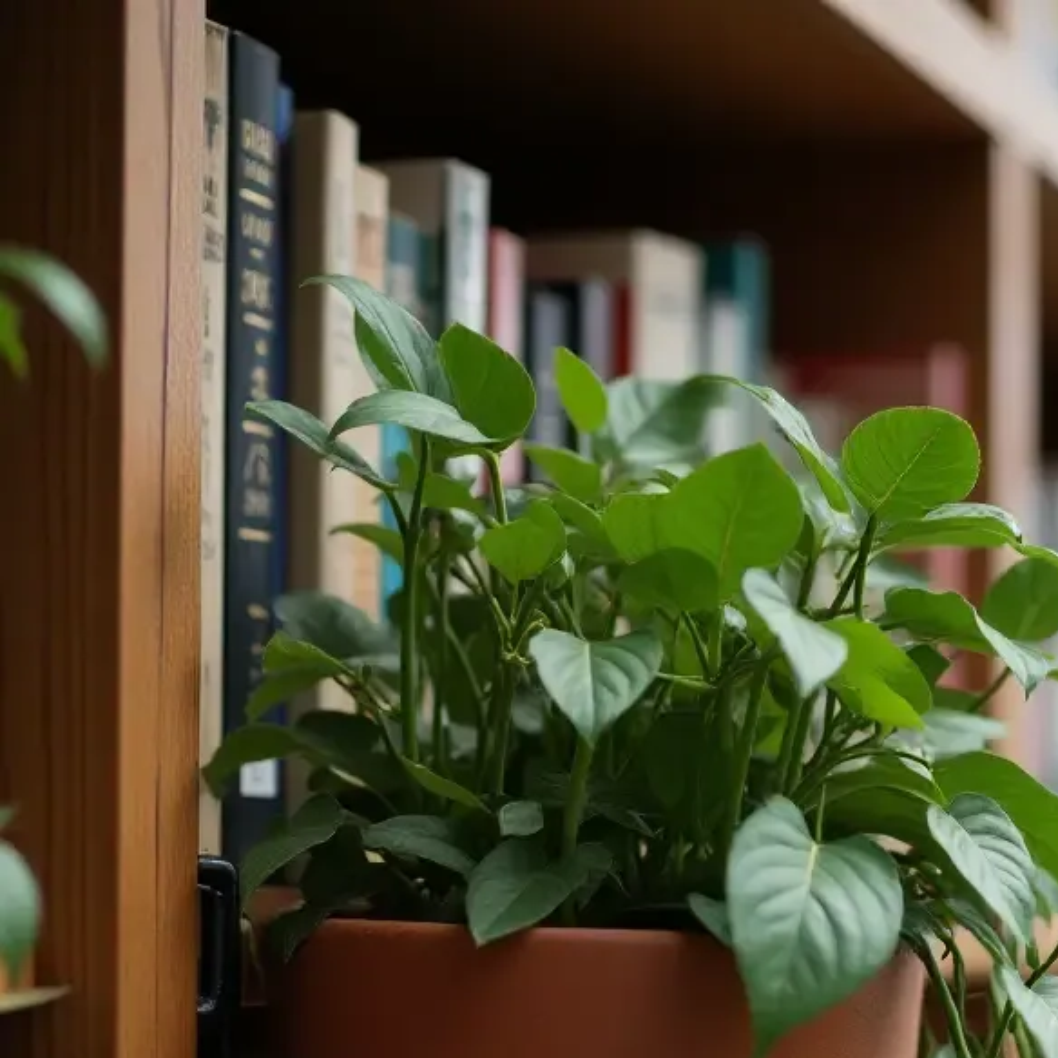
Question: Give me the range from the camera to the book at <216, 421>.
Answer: approx. 102.8 centimeters

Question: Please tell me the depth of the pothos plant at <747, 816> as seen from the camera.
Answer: approx. 97.3 centimeters

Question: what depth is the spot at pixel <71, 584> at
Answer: approx. 92.9 centimeters

